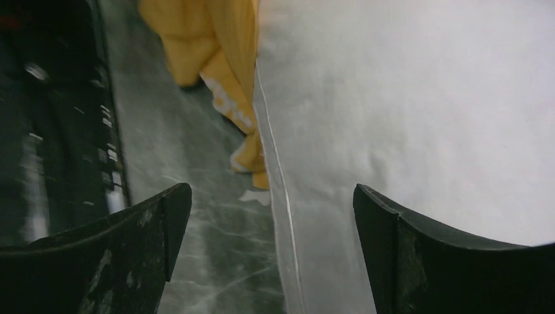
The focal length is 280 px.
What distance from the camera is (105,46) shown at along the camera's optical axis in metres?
0.278

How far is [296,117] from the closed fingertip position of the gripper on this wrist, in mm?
62

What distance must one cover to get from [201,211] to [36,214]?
13.4 centimetres

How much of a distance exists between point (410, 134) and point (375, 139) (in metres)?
0.020

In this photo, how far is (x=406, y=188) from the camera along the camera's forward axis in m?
0.161

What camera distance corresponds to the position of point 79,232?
0.276 ft

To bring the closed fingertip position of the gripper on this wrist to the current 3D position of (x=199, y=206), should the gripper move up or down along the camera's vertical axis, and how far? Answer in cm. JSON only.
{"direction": "down", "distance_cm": 3.3}

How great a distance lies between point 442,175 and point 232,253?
0.215 m

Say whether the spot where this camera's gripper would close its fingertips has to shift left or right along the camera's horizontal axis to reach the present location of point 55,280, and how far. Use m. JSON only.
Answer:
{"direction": "left", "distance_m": 0.043}

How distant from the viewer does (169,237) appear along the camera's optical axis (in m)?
0.120

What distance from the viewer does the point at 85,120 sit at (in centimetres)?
25.9

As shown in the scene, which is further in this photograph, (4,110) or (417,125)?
(4,110)

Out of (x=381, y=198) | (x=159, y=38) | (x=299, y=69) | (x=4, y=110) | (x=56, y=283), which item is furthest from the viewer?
(x=159, y=38)

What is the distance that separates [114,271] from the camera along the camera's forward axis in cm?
8.1

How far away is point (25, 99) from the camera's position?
23.9 centimetres

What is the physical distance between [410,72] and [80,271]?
0.621 feet

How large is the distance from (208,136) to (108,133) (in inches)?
3.65

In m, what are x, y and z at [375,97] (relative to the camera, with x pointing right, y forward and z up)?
(0.057, 0.176, 0.036)

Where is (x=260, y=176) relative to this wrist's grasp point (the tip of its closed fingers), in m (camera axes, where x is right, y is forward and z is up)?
(-0.019, 0.164, -0.005)

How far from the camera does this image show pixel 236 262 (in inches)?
11.56

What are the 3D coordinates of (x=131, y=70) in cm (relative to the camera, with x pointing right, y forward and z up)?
(-15.2, 28.4, 8.5)

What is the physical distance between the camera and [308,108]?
18.7cm

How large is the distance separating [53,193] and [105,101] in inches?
3.64

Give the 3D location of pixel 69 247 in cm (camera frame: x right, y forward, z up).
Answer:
(-5.2, 6.8, -2.2)

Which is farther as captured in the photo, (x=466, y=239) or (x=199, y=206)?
(x=199, y=206)

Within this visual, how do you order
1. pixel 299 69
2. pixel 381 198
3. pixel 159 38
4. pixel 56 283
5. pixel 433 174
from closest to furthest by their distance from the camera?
pixel 56 283, pixel 381 198, pixel 433 174, pixel 299 69, pixel 159 38

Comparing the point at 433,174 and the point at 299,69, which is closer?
the point at 433,174
